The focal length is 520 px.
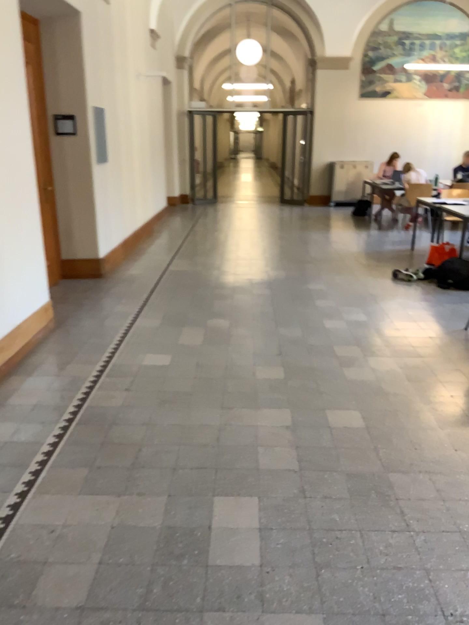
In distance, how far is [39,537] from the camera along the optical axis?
2064 millimetres

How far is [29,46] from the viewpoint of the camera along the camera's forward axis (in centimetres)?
428

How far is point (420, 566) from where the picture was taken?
194cm

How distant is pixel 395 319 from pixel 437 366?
963mm

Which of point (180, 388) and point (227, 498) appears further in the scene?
point (180, 388)

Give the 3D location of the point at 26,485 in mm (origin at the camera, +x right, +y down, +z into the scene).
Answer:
(-928, 809, 2354)

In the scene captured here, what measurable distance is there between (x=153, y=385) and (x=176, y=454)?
79cm

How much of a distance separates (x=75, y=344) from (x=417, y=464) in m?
2.58

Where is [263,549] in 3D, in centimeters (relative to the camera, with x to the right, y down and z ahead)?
(12, 93, 201)

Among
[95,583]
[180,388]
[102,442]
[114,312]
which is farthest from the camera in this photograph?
[114,312]

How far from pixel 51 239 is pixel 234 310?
69.8 inches

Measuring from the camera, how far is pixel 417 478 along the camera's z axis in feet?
7.99

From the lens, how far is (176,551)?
200cm

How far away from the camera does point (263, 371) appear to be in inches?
140

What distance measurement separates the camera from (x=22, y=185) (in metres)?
3.79

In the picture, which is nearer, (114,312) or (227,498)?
(227,498)

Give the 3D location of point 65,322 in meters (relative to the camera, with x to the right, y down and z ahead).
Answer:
(-1.42, 0.14, 4.43)

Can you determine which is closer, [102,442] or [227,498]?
[227,498]

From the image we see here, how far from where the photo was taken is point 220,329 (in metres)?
4.28

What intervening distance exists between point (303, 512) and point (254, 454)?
478 mm

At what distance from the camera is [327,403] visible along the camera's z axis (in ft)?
10.3

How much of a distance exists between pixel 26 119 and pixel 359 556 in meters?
3.54

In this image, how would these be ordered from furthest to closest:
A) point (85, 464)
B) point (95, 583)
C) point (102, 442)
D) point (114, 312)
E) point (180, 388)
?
point (114, 312) → point (180, 388) → point (102, 442) → point (85, 464) → point (95, 583)
